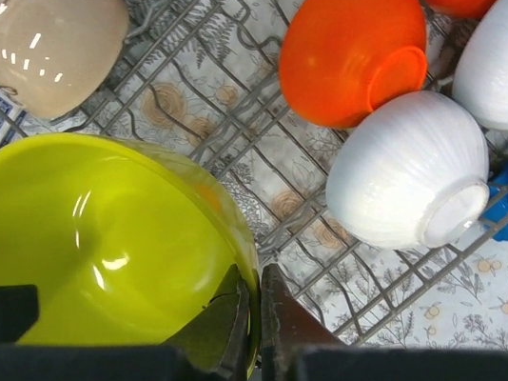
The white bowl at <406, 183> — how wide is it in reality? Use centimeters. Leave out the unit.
10.7
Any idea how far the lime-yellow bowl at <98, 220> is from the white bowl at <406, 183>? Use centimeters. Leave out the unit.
17.9
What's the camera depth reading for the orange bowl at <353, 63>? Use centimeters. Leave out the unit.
25.1
